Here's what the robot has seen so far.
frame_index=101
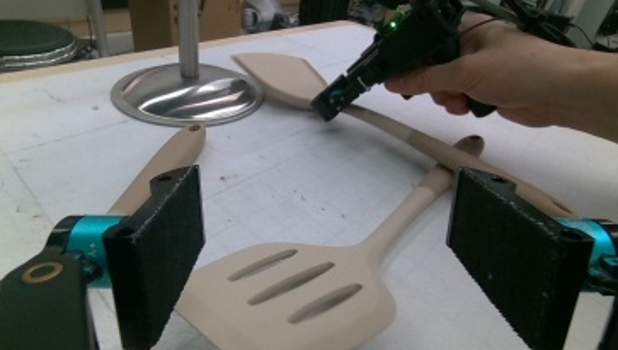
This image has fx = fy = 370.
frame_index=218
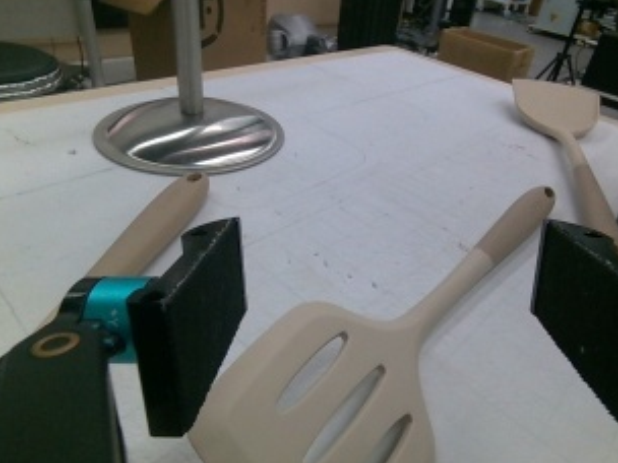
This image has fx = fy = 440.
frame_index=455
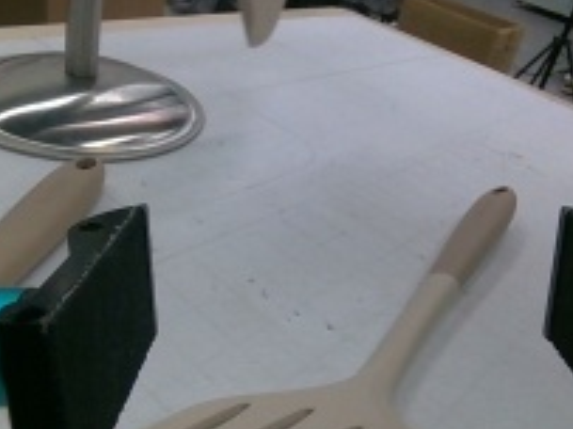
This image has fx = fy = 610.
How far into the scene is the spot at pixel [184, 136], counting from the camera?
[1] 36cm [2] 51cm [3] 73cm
[1]
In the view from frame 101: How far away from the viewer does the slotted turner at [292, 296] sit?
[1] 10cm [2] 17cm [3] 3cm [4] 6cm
[2]
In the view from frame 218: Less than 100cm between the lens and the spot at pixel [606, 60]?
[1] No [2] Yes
[1]
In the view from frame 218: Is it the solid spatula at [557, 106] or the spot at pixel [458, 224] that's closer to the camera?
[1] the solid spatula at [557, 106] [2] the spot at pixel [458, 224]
[2]
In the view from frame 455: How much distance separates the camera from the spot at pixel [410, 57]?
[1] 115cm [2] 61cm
[2]
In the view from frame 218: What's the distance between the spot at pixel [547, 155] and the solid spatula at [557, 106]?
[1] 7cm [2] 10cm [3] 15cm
[2]
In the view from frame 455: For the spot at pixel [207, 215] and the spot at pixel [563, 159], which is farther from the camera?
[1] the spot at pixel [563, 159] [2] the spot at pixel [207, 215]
[1]
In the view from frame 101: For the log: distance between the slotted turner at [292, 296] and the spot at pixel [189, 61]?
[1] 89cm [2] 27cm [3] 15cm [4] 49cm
[2]
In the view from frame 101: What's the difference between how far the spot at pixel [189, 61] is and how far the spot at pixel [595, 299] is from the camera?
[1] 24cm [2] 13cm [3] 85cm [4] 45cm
[2]
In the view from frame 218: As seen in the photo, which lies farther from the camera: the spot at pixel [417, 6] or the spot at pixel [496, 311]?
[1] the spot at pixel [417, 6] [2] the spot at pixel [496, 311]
[1]
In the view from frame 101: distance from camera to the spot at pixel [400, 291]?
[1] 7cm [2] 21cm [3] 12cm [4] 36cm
[2]
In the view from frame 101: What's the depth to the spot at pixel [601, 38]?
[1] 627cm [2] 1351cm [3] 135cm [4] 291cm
[4]
